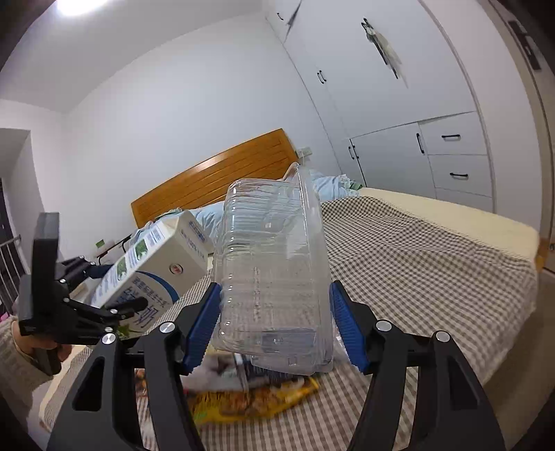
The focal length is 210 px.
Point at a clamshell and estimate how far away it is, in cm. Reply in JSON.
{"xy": [274, 271], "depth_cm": 12.2}
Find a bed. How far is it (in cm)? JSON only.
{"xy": [434, 264], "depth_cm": 37.2}
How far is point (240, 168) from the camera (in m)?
2.01
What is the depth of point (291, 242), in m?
0.13
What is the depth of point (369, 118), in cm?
133.5
